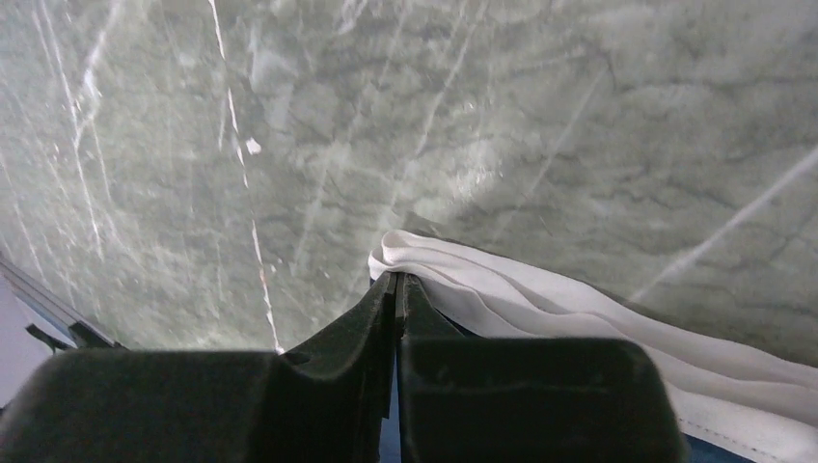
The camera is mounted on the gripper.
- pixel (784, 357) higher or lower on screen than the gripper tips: lower
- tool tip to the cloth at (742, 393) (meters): 0.101
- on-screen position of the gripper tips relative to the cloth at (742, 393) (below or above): above
